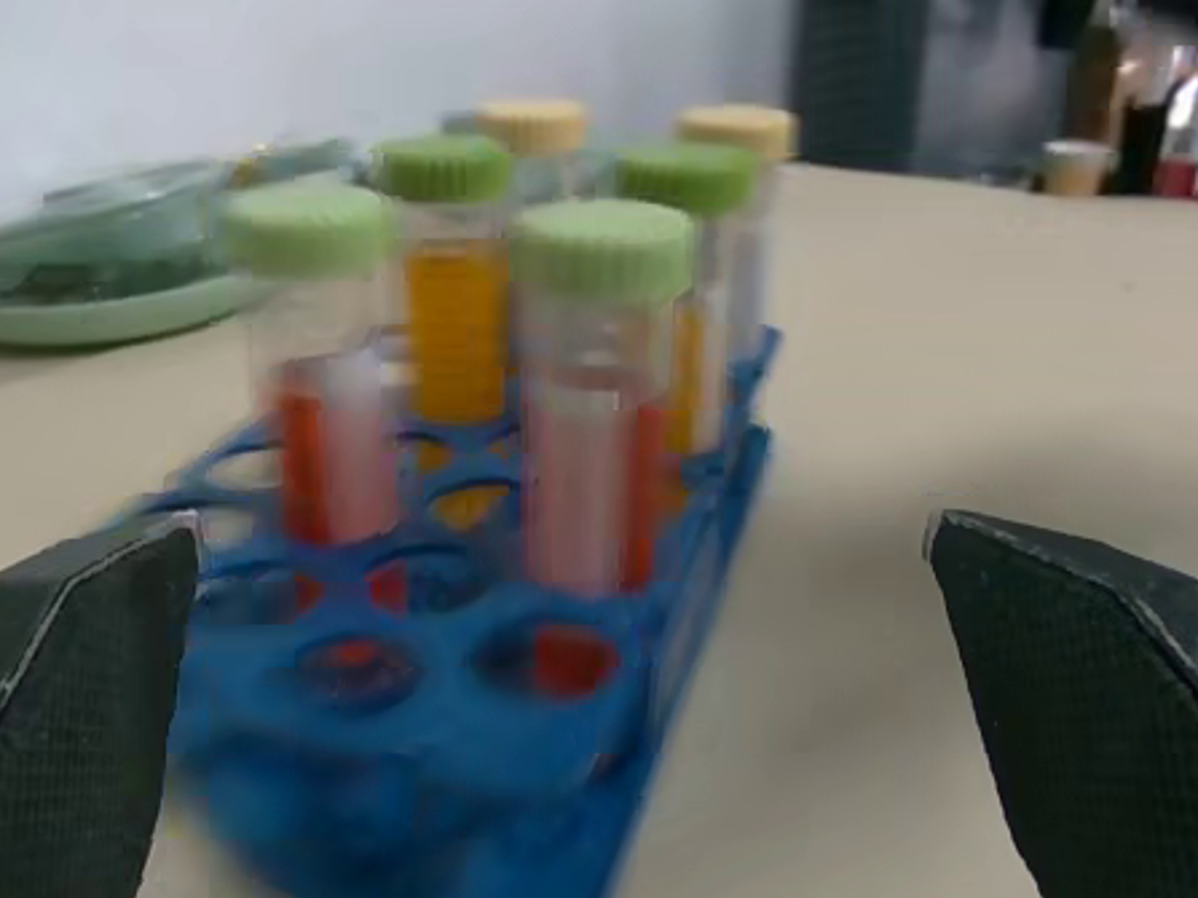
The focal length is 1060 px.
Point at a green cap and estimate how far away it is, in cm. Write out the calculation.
Position in the image: (607, 250)
Edges: (513, 251), (692, 251)
Size in pixels = 692 - 513 = 179 px
Physical size: about 3.3 cm
Depth = focal length * physical size / size in pixels = 1060 * 3.3 / 179 = 19.5 cm
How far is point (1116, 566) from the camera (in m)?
0.078
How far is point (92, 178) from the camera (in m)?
0.672
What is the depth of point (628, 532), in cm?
21.5
